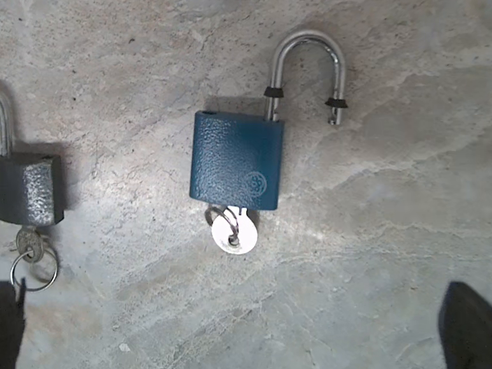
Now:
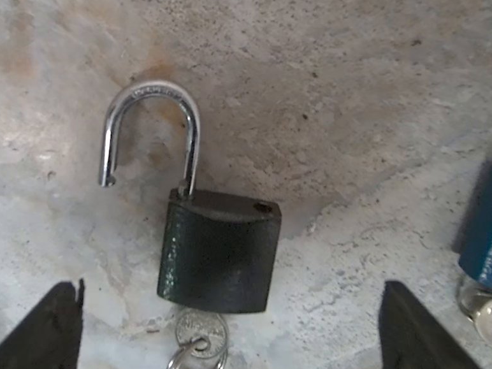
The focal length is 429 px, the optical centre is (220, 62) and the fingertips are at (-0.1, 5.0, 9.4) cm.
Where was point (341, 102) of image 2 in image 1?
[94, 86]
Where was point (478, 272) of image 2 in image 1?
[195, 191]
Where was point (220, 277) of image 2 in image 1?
[22, 202]
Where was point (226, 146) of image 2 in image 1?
[32, 123]
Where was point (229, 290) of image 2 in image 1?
[28, 210]
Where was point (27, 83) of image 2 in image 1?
out of view
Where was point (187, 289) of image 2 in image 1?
[5, 210]
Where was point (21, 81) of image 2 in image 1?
out of view
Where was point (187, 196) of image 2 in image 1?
[6, 156]
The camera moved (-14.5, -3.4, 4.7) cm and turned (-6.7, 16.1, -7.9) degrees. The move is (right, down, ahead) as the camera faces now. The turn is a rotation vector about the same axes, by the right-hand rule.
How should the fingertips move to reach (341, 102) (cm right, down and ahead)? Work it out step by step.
Match in image 1: (94, 86)
Lens distortion: small
Without the rotation = (94, 86) rotated by (6.7, -16.1, 7.9) degrees = (-52, 6)
Shift in x = -52 − 341 = -393 px
Pixels from centre = -52 − 220 = -272 px
Depth = (focal length × move right − pixels from centre × move ahead) ÷ shift = (429 × (-14.5) − (-272) × 4.7) ÷ (-393) = (-6220.5 − (-1278.4)) ÷ (-393) = -4942.1 ÷ (-393) = 12.6 cm
Right of the camera = (x − centre x) × depth ÷ focal length = (341 − 220) × 12.6 ÷ 429 = 3.6 cm
Down from the camera = (y − centre y) × depth ÷ focal length = (102 − 62) × 12.6 ÷ 429 = 1.2 cm
From the fingertips = (right, down, depth) − fingertips = (3.6, 1.2, 12.6) − (-0.1, 5.0, 9.4) = (3.7, -3.8, 3.2) cm
Between the fingers? no
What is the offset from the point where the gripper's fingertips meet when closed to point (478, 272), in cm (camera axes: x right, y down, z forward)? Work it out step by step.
Match in image 1: (195, 191)
Lens distortion: small
Without the rotation = (195, 191) rotated by (6.7, -16.1, 7.9) degrees = (56, 131)
Shift in x = 56 − 478 = -422 px
Pixels from centre = 56 − 220 = -164 px
Depth = (focal length × move right − pixels from centre × move ahead) ÷ shift = (429 × (-14.5) − (-164) × 4.7) ÷ (-422) = (-6220.5 − (-770.8)) ÷ (-422) = -5449.7 ÷ (-422) = 12.9 cm
Right of the camera ≈ 7.8 cm
Down from the camera ≈ 5.9 cm
From the fingertips = (right, down, depth) − fingertips = (7.8, 5.9, 12.9) − (-0.1, 5.0, 9.4) = (7.9, 0.9, 3.5) cm
Between the fingers? no
